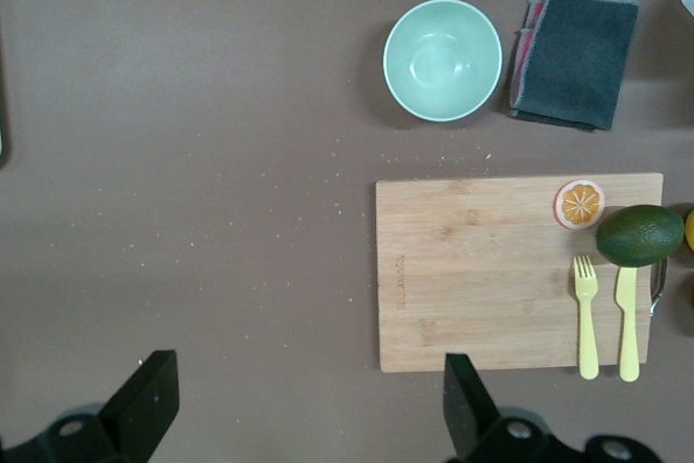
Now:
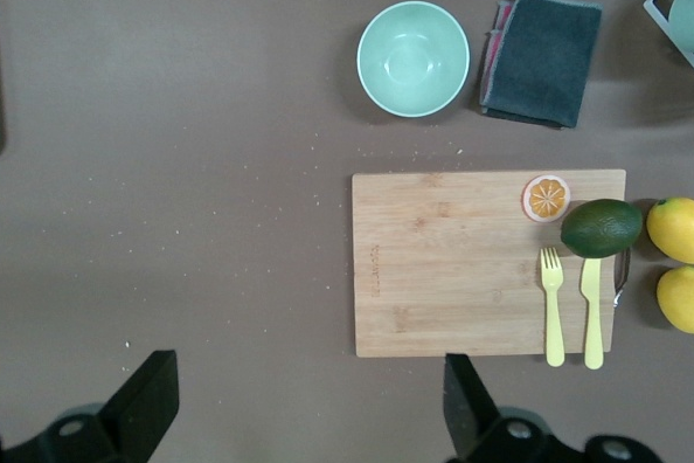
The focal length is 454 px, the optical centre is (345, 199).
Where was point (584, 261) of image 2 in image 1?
[619, 269]
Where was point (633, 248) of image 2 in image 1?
[671, 255]
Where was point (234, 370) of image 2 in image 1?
[252, 387]
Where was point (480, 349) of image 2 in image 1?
[510, 361]
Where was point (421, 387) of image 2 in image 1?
hidden
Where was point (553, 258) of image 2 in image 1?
[587, 267]
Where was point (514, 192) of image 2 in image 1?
[546, 198]
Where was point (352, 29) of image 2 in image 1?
[374, 29]
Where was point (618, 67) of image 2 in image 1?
[654, 65]
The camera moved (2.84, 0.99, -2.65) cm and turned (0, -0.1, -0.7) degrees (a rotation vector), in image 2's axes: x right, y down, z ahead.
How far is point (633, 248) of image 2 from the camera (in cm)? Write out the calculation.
Same point in image 1: (671, 255)
Lens distortion: small
Without the rotation = (671, 255) rotated by (0, 0.1, 0.7) degrees = (671, 259)
Disparity in x = 671 - 633 = 38 px
Pixels from centre = 671 - 345 = 326 px
Depth = (focal length * move right - pixels from centre * move ahead) / disparity = (454 * 2.84 - 326 * (-2.65)) / 38 = (1289.36 - (-863.9)) / 38 = 2153.26 / 38 = 56.7 cm
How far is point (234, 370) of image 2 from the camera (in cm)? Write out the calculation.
Same point in image 1: (252, 387)
Lens distortion: small
Without the rotation = (252, 387) rotated by (0, 0.1, 0.7) degrees = (251, 386)
Disparity in x = 251 - 234 = 17 px
Pixels from centre = 251 - 345 = -94 px
Depth = (focal length * move right - pixels from centre * move ahead) / disparity = (454 * 2.84 - (-94) * (-2.65)) / 17 = (1289.36 - 249.1) / 17 = 1040.26 / 17 = 61.2 cm
